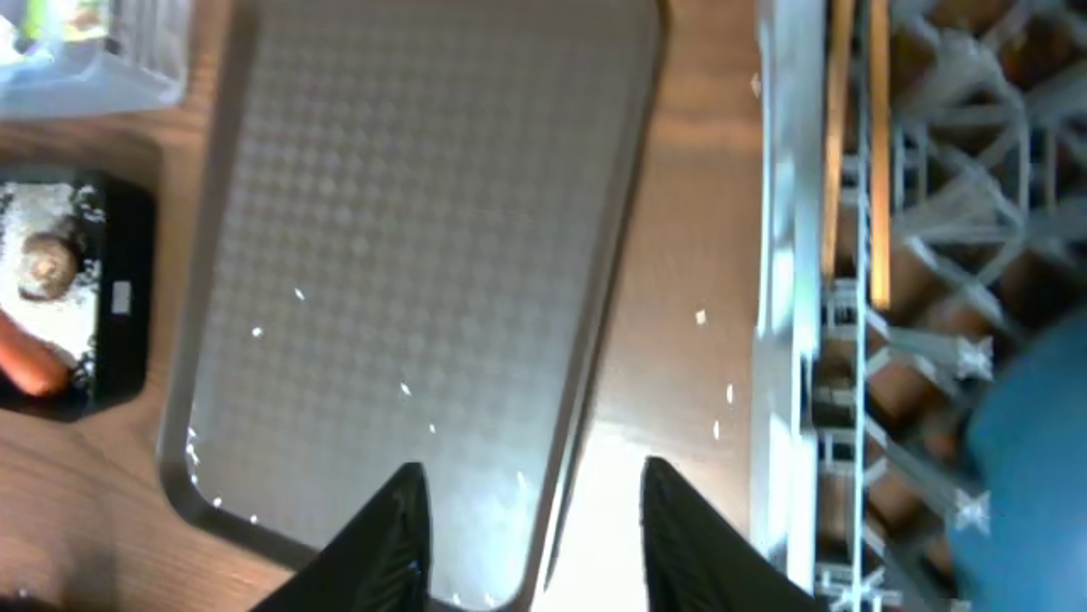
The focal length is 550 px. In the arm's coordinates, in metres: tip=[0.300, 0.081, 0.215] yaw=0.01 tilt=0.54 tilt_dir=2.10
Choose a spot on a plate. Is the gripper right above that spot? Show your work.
Plate: at (1036, 441)
Where the gripper would land: (655, 377)
Error right in the image ≈ 0.132 m
Error up in the image ≈ -0.006 m
Image right, in the arm's axes = (cos(yaw), sin(yaw)) = (cos(0.01), sin(0.01)) = (1.000, 0.010)
Image up, in the arm's axes = (-sin(yaw), cos(yaw)) = (-0.010, 1.000)
Move = error right × image right + error up × image up = 0.132 × (1.000, 0.010) + (-0.006) × (-0.010, 1.000) = (0.132, -0.005) m
Goal = tip + move = (0.300, 0.081) + (0.132, -0.005) = (0.432, 0.076) m
Length of the move = √(0.132² + (-0.005)²) = 0.132 m
Lined up (within 0.02 m)? 0.132 ≥ 0.02, so no
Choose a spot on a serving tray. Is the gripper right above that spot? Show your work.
Serving tray: at (425, 221)
Where the gripper would land: (655, 377)
Error right in the image ≈ -0.144 m
Error up in the image ≈ 0.095 m
Image right, in the arm's axes = (cos(yaw), sin(yaw)) = (cos(0.01), sin(0.01)) = (1.000, 0.010)
Image up, in the arm's axes = (-sin(yaw), cos(yaw)) = (-0.010, 1.000)
Move = error right × image right + error up × image up = -0.144 × (1.000, 0.010) + 0.095 × (-0.010, 1.000) = (-0.145, 0.094) m
Goal = tip + move = (0.300, 0.081) + (-0.145, 0.094) = (0.155, 0.175) m
Length of the move = √((-0.145)² + 0.094²) = 0.173 m
Lined up (within 0.02 m)? 0.173 ≥ 0.02, so no
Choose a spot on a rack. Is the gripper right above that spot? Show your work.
Rack: at (792, 255)
Where the gripper would land: (655, 377)
Error right in the image ≈ 0.060 m
Error up in the image ≈ 0.056 m
Image right, in the arm's axes = (cos(yaw), sin(yaw)) = (cos(0.01), sin(0.01)) = (1.000, 0.010)
Image up, in the arm's axes = (-sin(yaw), cos(yaw)) = (-0.010, 1.000)
Move = error right × image right + error up × image up = 0.060 × (1.000, 0.010) + 0.056 × (-0.010, 1.000) = (0.059, 0.057) m
Goal = tip + move = (0.300, 0.081) + (0.059, 0.057) = (0.359, 0.138) m
Length of the move = √(0.059² + 0.057²) = 0.082 m
Lined up (within 0.02 m)? 0.082 ≥ 0.02, so no
